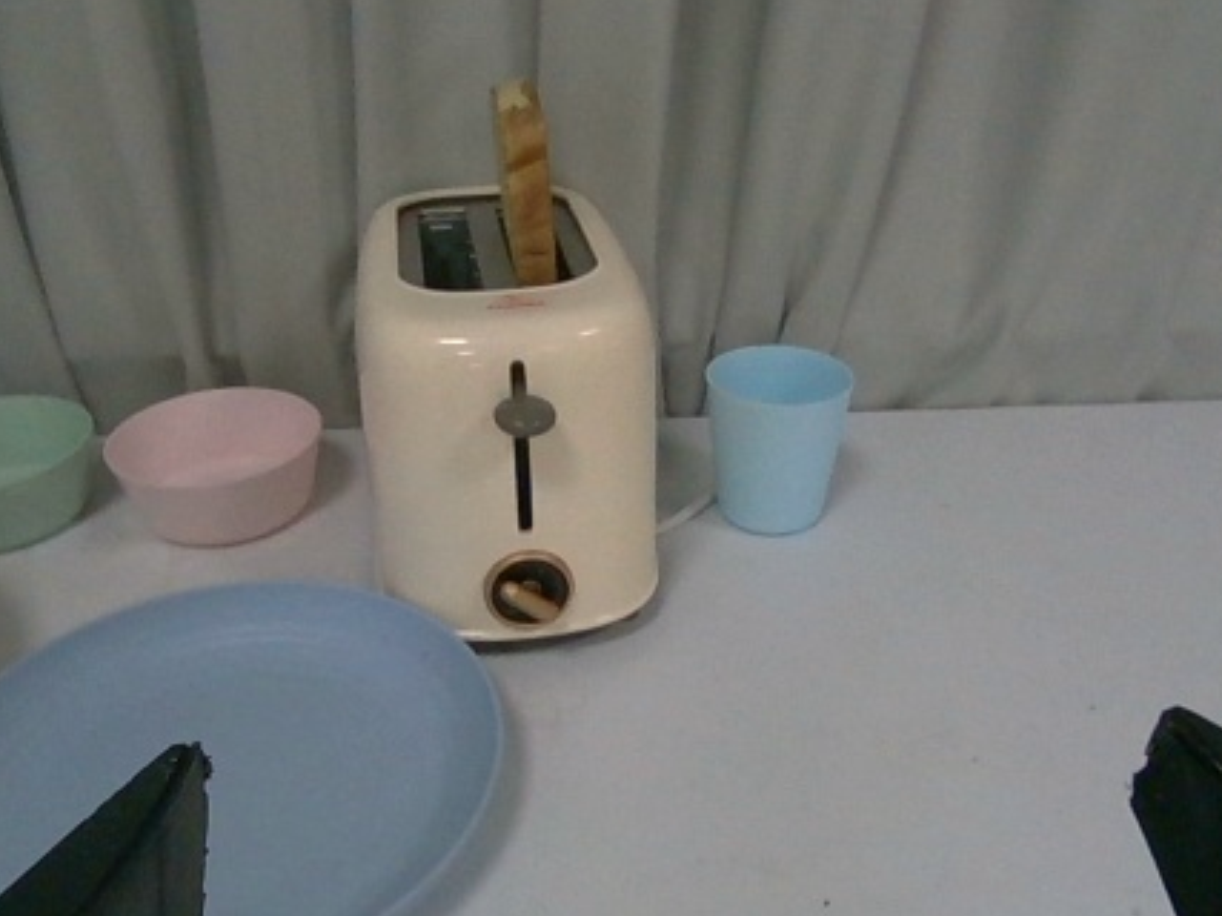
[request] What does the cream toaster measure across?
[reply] 0.127 m
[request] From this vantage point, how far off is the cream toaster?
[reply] 0.466 m
